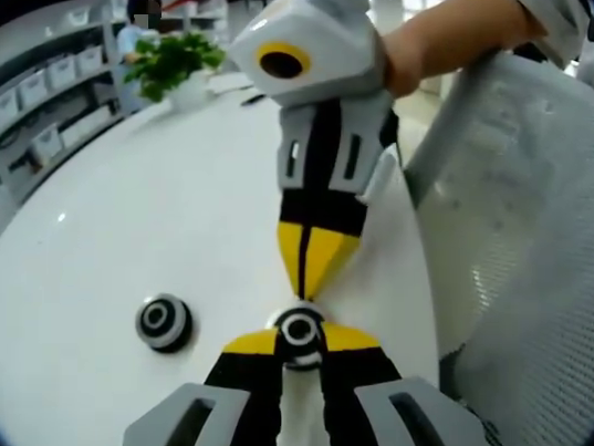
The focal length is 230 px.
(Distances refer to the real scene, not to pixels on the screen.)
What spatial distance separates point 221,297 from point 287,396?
86mm

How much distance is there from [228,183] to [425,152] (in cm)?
24.2

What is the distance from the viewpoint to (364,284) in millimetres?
160

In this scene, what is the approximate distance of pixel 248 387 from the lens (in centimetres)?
6.4

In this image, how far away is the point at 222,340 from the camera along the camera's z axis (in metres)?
0.136

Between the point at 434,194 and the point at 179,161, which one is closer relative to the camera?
the point at 434,194

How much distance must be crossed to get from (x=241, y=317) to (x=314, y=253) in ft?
0.229

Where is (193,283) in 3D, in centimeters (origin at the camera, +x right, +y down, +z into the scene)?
(-8.3, 4.9, 17.1)

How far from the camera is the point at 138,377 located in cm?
11.0

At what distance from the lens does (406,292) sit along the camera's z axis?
15.0 centimetres

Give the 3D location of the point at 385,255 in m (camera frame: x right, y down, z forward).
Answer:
(0.071, 0.026, 0.178)

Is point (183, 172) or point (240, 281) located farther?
point (183, 172)

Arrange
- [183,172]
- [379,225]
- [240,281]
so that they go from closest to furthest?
[240,281]
[379,225]
[183,172]

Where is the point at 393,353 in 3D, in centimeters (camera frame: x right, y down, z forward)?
(5.9, 8.0, 12.0)

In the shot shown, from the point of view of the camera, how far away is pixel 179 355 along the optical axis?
12.7 cm

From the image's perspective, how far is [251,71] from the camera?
9.7 centimetres

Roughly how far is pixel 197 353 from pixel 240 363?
0.247 ft

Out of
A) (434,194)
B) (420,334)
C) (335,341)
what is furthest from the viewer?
(434,194)

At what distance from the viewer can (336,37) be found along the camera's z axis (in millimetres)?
70

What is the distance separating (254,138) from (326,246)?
305 millimetres

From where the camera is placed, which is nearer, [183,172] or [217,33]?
[183,172]

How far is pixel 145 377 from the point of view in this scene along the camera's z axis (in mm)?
111

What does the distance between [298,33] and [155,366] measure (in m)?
0.206
